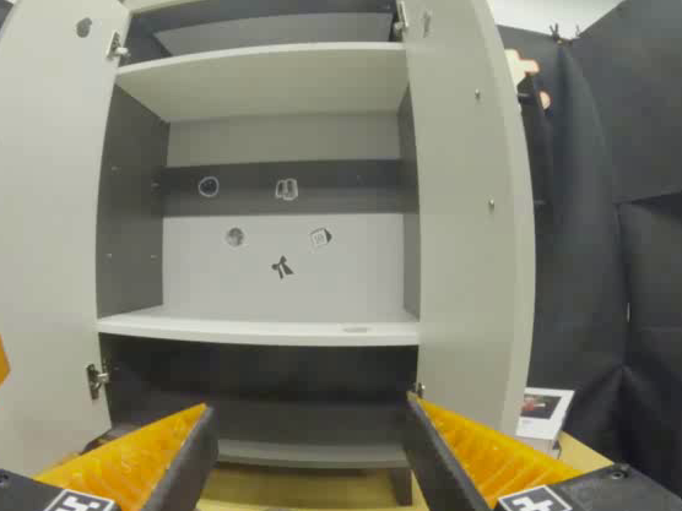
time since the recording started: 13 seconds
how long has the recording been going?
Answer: 13 seconds
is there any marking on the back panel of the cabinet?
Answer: yes, there are a few small sticker-like pictures on it, including a dark bow-shaped one.
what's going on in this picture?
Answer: a gripper with two orange-padded fingers is facing an open, mostly empty cabinet with its doors swung wide.
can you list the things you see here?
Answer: there's an open cabinet with shelves and two doors, some small stickers, orange gripper fingers, dark fabric and a box-like item on the right.
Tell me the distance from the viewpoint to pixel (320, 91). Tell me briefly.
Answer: In camera coordinates, pixel (320, 91) has a depth of 0.658 m.
